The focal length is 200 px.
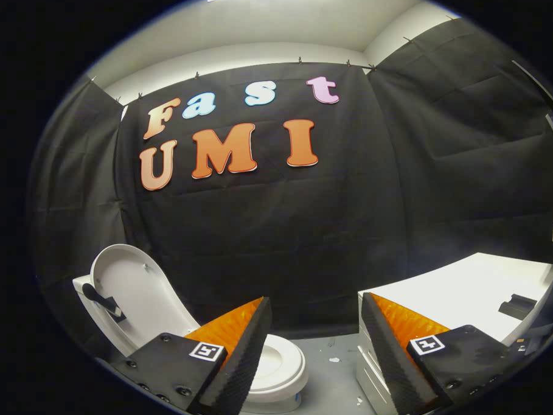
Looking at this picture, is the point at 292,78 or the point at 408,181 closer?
the point at 408,181

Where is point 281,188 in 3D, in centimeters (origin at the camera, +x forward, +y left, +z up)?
(116.6, -2.7, 12.7)

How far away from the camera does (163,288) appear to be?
24.87 inches

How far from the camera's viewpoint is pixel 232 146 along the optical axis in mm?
1175

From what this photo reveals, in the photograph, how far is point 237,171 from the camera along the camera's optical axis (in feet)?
3.850

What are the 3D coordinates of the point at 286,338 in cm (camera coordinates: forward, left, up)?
(117.0, -1.9, -113.0)

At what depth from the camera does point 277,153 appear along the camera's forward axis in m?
1.168

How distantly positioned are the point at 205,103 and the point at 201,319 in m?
1.891

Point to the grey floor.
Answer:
[333, 370]

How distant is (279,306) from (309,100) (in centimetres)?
164.6

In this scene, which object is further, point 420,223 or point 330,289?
point 330,289

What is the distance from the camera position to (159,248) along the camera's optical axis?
4.105ft

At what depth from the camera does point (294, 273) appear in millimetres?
1155

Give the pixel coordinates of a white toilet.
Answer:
(278, 367)

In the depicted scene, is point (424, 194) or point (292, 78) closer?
point (424, 194)

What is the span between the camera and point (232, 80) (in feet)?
3.951

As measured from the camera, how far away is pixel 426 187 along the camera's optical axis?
906 mm

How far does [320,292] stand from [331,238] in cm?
43.1

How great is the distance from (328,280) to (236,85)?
174.7 cm
